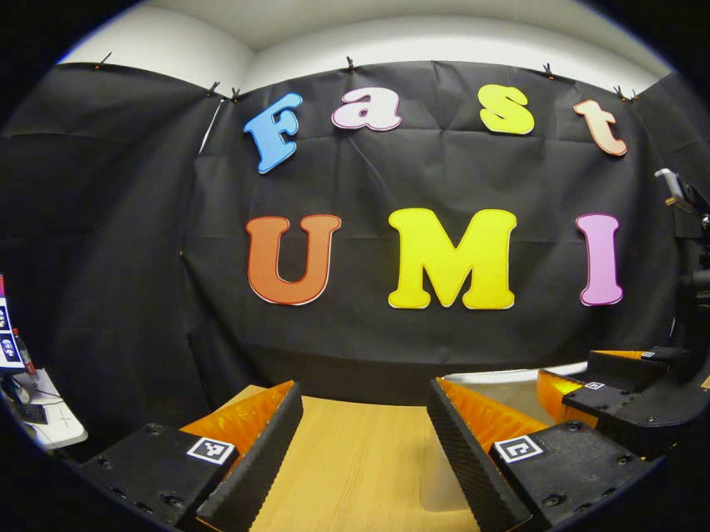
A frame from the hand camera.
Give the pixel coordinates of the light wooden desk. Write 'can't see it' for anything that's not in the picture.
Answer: [356, 469]
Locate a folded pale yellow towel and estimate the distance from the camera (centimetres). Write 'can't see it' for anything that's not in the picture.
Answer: can't see it
